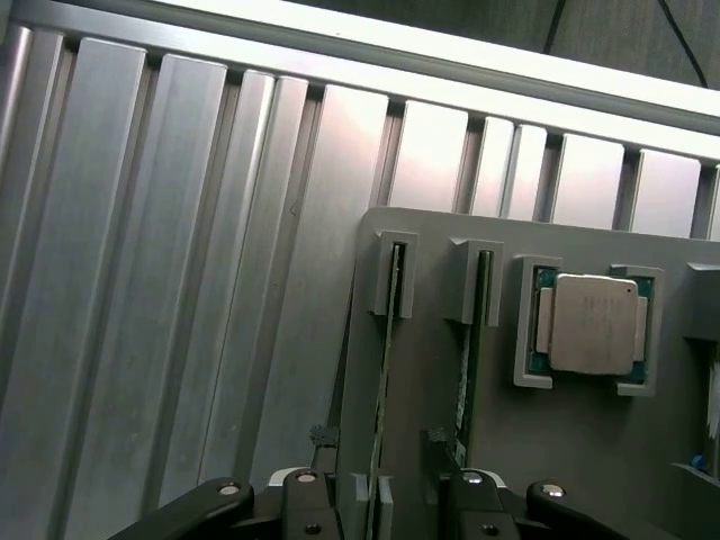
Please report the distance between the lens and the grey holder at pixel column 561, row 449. 20.4 centimeters from the camera.
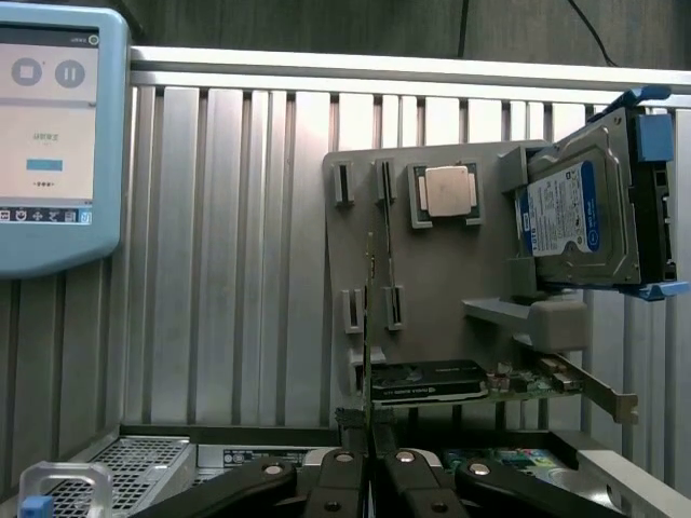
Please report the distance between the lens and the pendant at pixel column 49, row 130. 34.9 centimeters from the camera.
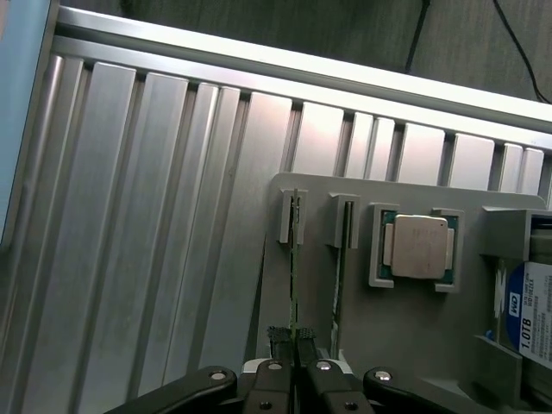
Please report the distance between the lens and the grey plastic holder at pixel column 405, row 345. 24.6 centimeters from the camera.
